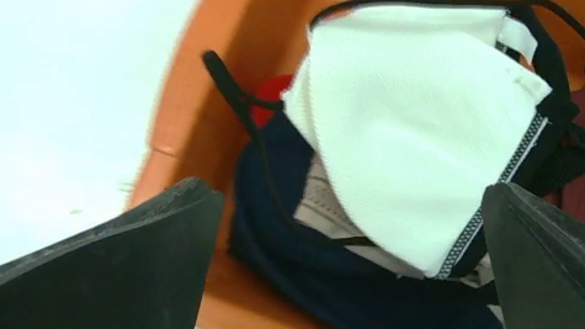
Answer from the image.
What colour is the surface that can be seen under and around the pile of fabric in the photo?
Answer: Orange
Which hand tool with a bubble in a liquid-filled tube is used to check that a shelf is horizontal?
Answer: A spirit level
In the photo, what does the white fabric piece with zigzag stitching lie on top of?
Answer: The white fabric piece lies on top of dark navy fabric.
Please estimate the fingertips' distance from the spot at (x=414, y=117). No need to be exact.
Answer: 6 inches
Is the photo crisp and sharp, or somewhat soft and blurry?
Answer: Somewhat soft and blurry
